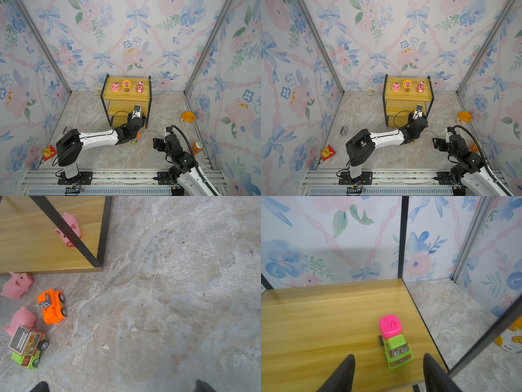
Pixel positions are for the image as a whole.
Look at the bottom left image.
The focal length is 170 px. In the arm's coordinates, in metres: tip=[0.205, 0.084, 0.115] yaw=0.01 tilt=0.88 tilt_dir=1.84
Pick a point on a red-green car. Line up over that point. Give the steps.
Red-green car: pixel (26, 344)
Where the gripper would land: (149, 377)
Error right in the picture ≈ -0.147 m
Error up in the picture ≈ 0.035 m
Picture right, in the arm's axes = (cos(yaw), sin(yaw)) = (cos(0.01), sin(0.01)) = (1.000, 0.010)
Picture up, in the arm's axes = (-sin(yaw), cos(yaw)) = (-0.010, 1.000)
Move = error right × picture right + error up × picture up = -0.147 × (1.000, 0.010) + 0.035 × (-0.010, 1.000) = (-0.147, 0.034) m
New position = tip + move = (0.205, 0.084) + (-0.147, 0.034) = (0.058, 0.118) m
Length of the move = √((-0.147)² + 0.034²) = 0.151 m
Lined up already (within 0.02 m)? 0.151 ≥ 0.02, so no
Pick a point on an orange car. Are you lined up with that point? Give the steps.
Orange car: pixel (52, 306)
Where the gripper would land: (149, 377)
Error right in the picture ≈ -0.126 m
Error up in the picture ≈ 0.084 m
Picture right, in the arm's axes = (cos(yaw), sin(yaw)) = (cos(0.01), sin(0.01)) = (1.000, 0.010)
Picture up, in the arm's axes = (-sin(yaw), cos(yaw)) = (-0.010, 1.000)
Move = error right × picture right + error up × picture up = -0.126 × (1.000, 0.010) + 0.084 × (-0.010, 1.000) = (-0.127, 0.083) m
New position = tip + move = (0.205, 0.084) + (-0.127, 0.083) = (0.078, 0.167) m
Length of the move = √((-0.127)² + 0.083²) = 0.152 m
Lined up (within 0.02 m)? 0.152 ≥ 0.02, so no
